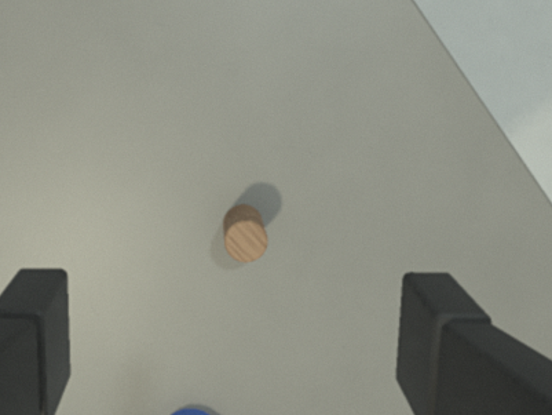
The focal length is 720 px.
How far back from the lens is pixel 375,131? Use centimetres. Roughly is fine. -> 48 cm from the camera.
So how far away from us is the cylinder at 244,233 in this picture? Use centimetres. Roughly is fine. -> 44 cm or so.
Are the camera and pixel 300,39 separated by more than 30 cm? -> yep
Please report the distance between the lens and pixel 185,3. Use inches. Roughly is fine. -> I'd estimate 18 in.
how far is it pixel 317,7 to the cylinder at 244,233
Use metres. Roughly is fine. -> It's about 0.15 m.
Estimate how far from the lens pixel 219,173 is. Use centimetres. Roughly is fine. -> Depth: 47 cm.
